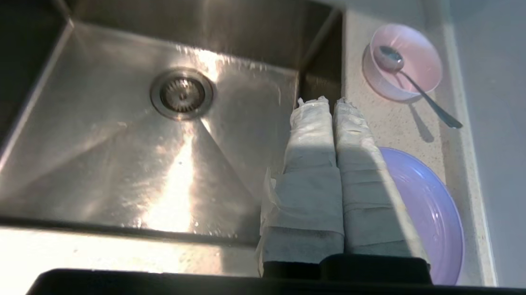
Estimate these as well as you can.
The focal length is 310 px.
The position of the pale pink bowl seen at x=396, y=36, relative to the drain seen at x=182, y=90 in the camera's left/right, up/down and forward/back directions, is 410 millimeters right, 75 millimeters up and 133 millimeters back.
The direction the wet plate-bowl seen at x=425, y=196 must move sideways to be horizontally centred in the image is left.
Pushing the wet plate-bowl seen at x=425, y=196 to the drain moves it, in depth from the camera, farther
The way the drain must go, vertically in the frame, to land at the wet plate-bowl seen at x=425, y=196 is down.
